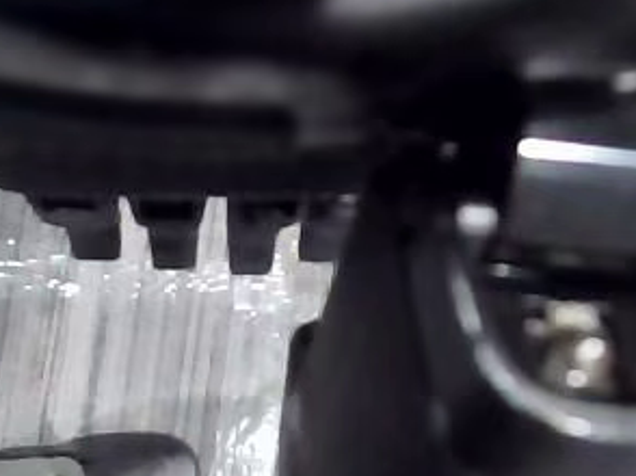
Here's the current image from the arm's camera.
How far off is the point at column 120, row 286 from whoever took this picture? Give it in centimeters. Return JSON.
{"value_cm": 59.9}

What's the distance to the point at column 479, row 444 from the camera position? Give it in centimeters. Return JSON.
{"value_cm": 4.8}

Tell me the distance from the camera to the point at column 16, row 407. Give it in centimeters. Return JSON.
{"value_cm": 55.1}

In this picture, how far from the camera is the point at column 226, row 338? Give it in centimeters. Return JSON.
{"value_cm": 61.2}

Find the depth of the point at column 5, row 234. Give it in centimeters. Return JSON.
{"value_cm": 58.8}

